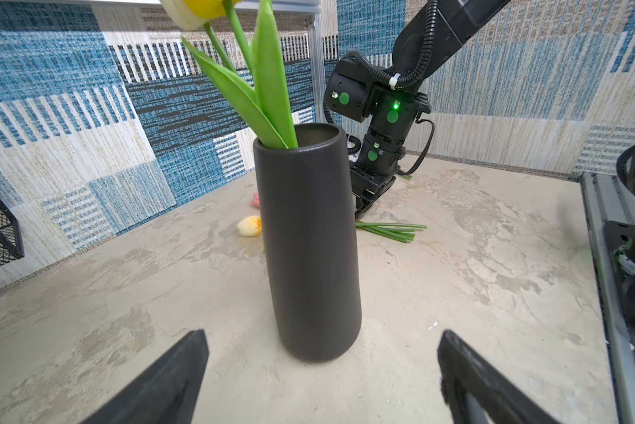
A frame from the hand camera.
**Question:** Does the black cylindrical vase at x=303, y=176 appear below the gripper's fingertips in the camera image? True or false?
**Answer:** false

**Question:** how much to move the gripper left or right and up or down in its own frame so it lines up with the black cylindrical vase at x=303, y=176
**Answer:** 0.9 centimeters left and 3.3 centimeters up

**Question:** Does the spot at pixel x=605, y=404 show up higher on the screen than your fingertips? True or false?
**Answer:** false

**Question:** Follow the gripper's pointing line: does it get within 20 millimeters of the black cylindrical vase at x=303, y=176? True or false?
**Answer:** false

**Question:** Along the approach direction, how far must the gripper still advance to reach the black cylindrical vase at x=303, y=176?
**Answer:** 9.2 centimeters

